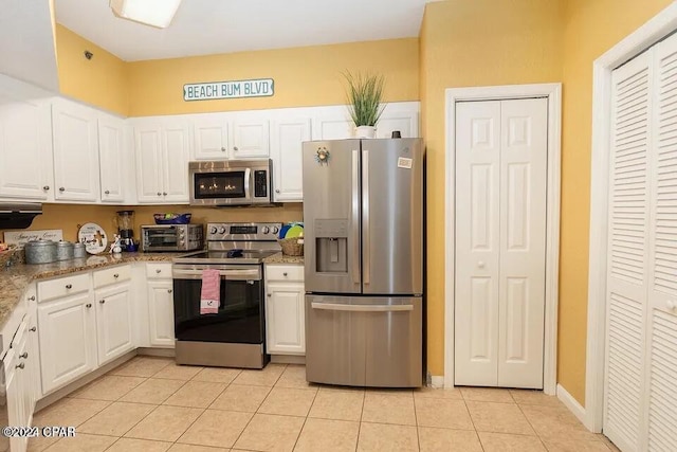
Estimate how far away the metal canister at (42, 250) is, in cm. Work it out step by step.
Endpoints: (24, 252), (57, 252)
Actual size ≈ 24.2 cm
Apparent size = 57 − 24 = 33 px
Focal length ≈ 340 px
Distance = focal length × actual size ÷ apparent size = 340 × 24.2 ÷ 33 = 249.3 cm
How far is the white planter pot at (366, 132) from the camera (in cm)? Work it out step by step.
Endpoints: (354, 132), (376, 132)
Actual size ≈ 15.6 cm
Apparent size = 376 − 354 = 22 px
Distance = focal length × actual size ÷ apparent size = 340 × 15.6 ÷ 22 = 241.1 cm
